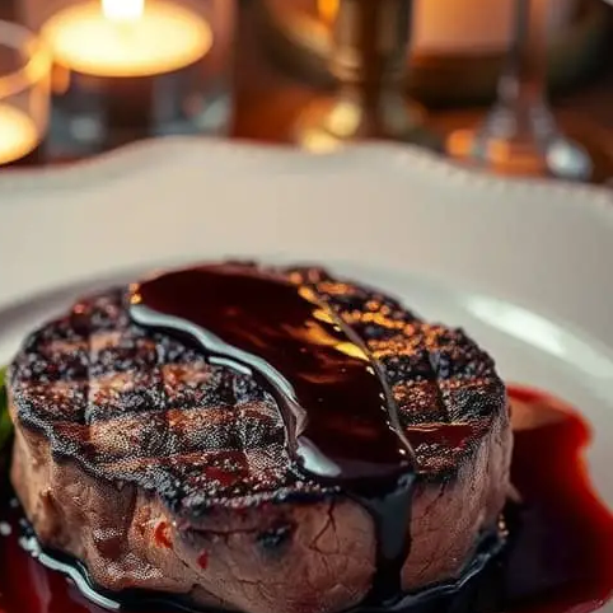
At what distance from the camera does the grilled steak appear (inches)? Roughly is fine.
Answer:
I'd estimate 24in.
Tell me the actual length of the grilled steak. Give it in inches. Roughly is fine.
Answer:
Best guess, 4in.
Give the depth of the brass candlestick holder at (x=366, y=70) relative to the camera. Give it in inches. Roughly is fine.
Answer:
I'd say 31in.
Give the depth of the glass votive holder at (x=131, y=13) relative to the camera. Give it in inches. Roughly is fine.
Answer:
Looks like 32in.
